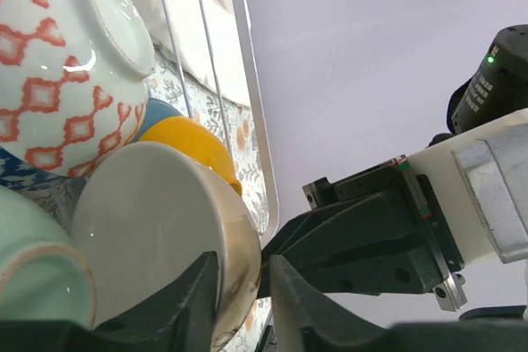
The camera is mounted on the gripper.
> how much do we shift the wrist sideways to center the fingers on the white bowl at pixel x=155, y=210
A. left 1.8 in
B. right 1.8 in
A
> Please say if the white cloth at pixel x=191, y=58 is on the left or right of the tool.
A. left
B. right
A
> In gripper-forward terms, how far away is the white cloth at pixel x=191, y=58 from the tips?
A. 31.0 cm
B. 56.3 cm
A
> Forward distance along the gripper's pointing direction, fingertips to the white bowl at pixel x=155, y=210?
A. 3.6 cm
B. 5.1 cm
A
